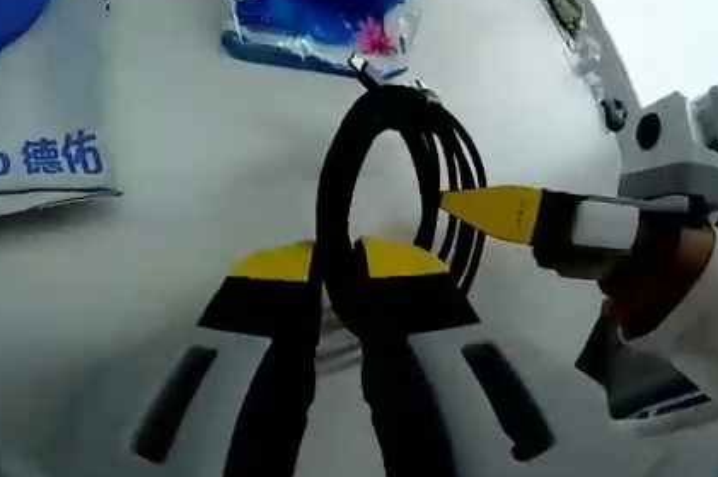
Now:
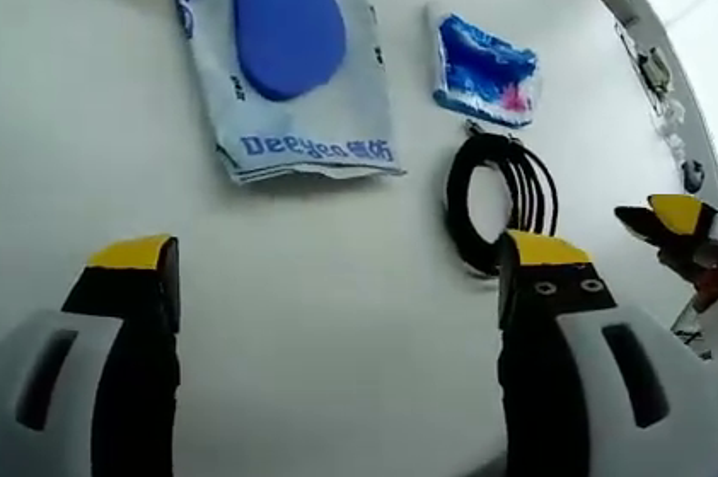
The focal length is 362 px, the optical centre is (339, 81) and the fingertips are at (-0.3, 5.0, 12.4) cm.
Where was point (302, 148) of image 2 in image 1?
out of view
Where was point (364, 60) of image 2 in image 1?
out of view
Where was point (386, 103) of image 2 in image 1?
[101, 64]
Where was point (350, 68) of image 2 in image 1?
[55, 16]
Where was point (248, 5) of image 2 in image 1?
out of view
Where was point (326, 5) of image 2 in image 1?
out of view
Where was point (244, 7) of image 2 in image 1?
out of view
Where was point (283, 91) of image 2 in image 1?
out of view
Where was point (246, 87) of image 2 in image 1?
out of view
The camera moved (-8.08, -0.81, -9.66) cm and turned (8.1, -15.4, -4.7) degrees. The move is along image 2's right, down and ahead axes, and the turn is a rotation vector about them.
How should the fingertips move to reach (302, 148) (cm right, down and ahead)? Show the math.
In image 1: out of view, so can't triangulate
Depth: about 16.9 cm
Right of the camera = (x - centre x) * depth / focal length = (302 - 339) * 16.9 / 362 = -1.7 cm
Down from the camera = (y - centre y) * depth / focal length = (148 - 81) * 16.9 / 362 = 3.1 cm
From the fingertips = (right, down, depth) - fingertips = (-1.7, 3.1, 16.9) - (-0.3, 5.0, 12.4) = (-1.4, -1.9, 4.5) cm
Would closing now pinch that exact spot? no
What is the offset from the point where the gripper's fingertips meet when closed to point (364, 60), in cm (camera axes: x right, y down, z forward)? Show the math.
In image 1: out of view, so can't triangulate
Depth: about 23.3 cm
Right of the camera = (x - centre x) * depth / focal length = (364 - 339) * 23.3 / 362 = 1.6 cm
Down from the camera = (y - centre y) * depth / focal length = (60 - 81) * 23.3 / 362 = -1.4 cm
From the fingertips = (right, down, depth) - fingertips = (1.6, -1.4, 23.3) - (-0.3, 5.0, 12.4) = (1.9, -6.4, 10.9) cm
Would closing now pinch that exact spot? no
